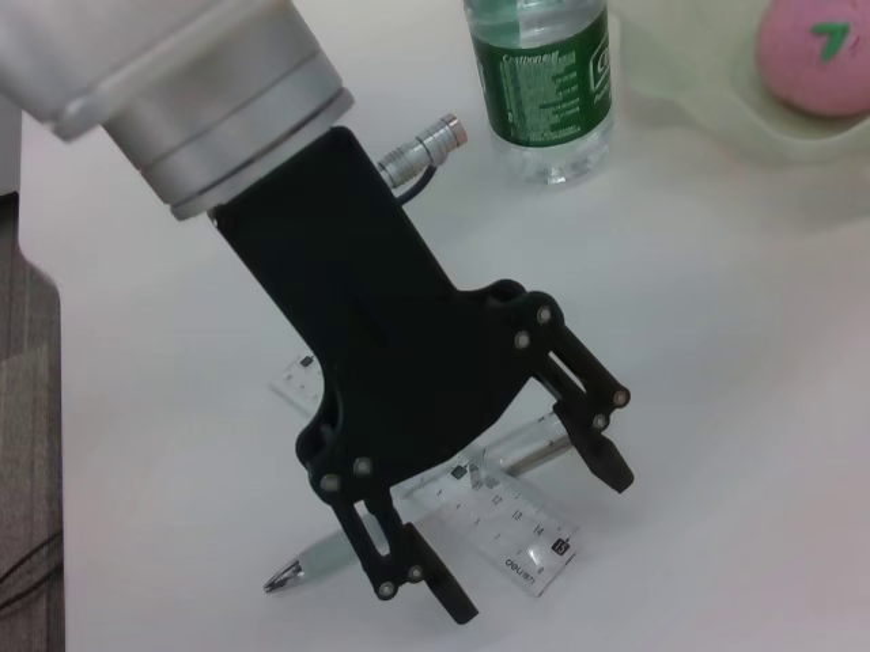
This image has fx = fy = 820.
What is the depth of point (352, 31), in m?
0.520
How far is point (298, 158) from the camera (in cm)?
18.9
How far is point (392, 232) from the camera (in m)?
0.202
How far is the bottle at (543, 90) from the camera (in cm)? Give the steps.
True size ≈ 5.7 cm
Opposite edges: (482, 94), (610, 86)
Apparent size = √((610 − 482)² + (94 − 86)²) = 128 px
Depth = focal length × true size / apparent size = 820 × 5.7 / 128 = 36.5 cm
